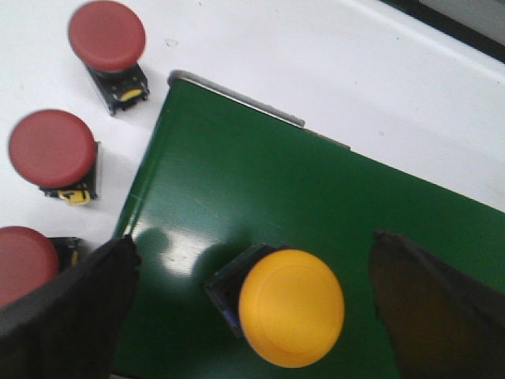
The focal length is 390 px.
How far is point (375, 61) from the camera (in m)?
0.333
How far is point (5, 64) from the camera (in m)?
0.258
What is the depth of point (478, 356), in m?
0.069
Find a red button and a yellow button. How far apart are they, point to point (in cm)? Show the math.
Red button: at (106, 31), depth: about 20.4 cm
Yellow button: at (292, 296), depth: about 12.2 cm
Gap in the image plane: about 14.3 cm
Depth gap = 20.4 - 12.2 = 8.2 cm
Straight-line distance = sqrt(gap in the image plane^2 + depth gap^2) = sqrt(14.3^2 + 8.2^2) = 16.5 cm
